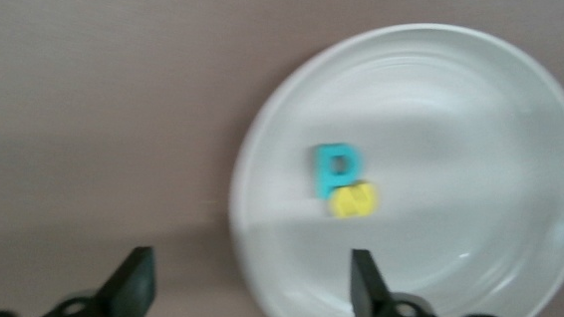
Q: What translation, sideways and vertical only, points the jaws at the plate at column 464, row 135? (Unit: cm) Use a full sentence.
A: To aim the arm at the plate at column 464, row 135, jog it 11.9 cm right and 4.5 cm up.
Q: Project the fingertip-to-plate at column 464, row 135 vector onto the approach axis: how long is it? (Unit: cm) Use a full sentence.
A: The forward distance from the fingertips along the gripper's pointing direction to the plate at column 464, row 135 is 6.5 cm.
